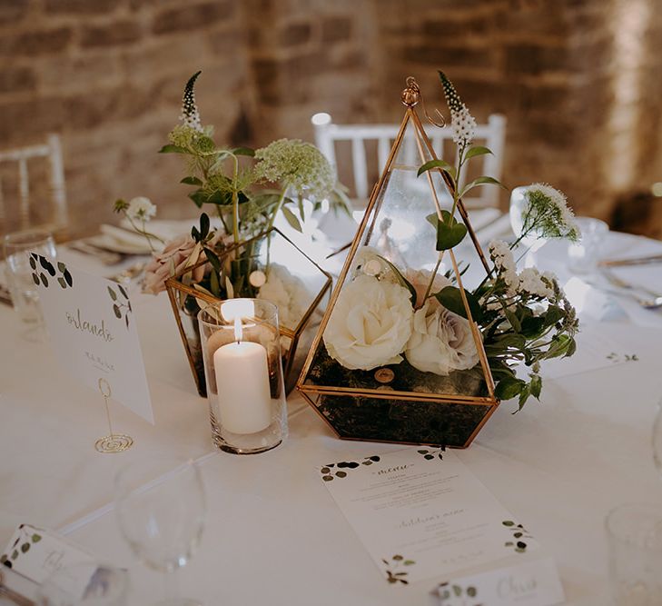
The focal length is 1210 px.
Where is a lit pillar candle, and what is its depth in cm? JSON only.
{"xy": [242, 379], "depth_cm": 117.6}
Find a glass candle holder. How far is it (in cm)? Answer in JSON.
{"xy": [243, 375], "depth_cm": 117.7}
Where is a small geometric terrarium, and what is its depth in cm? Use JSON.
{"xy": [406, 313], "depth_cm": 113.4}
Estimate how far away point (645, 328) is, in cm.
144.6
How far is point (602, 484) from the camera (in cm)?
113.8
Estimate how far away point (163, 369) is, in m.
1.39
